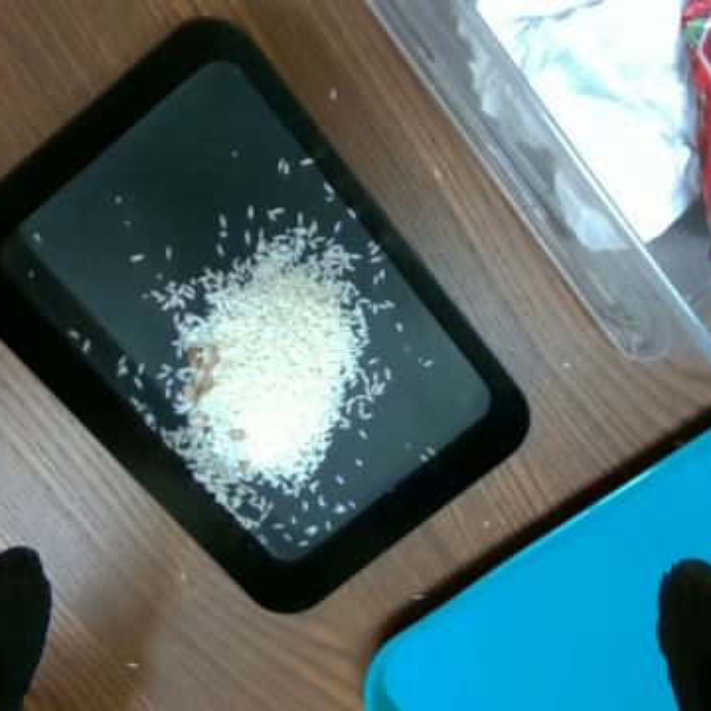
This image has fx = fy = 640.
Operator: Where is the black tray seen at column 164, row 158 relative to my fingertips, in my own frame (cm)? Tell me briefly.
Robot: It needs 10.4cm left, 1.8cm up and 28.2cm forward.
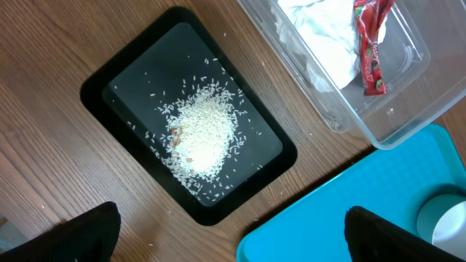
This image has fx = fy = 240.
Operator: Where is the black tray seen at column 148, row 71 relative to my fingertips, in my own frame (cm)? Tell me briefly.
Robot: It needs 12.6cm left, 0.0cm up and 27.6cm forward.
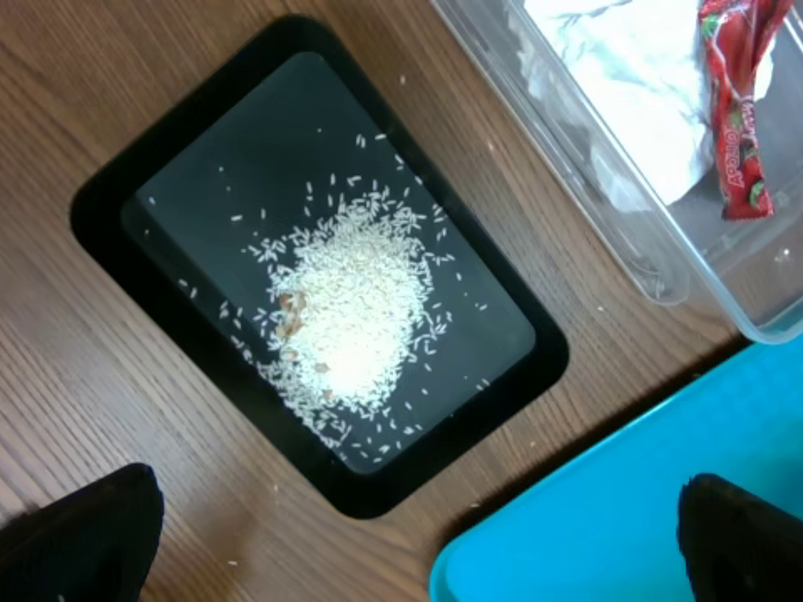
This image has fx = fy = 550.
Operator: Where is the black tray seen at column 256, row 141 relative to my fingertips, in my own frame (cm)? Tell me briefly.
Robot: It needs 10.6cm left, 1.4cm up and 28.1cm forward.
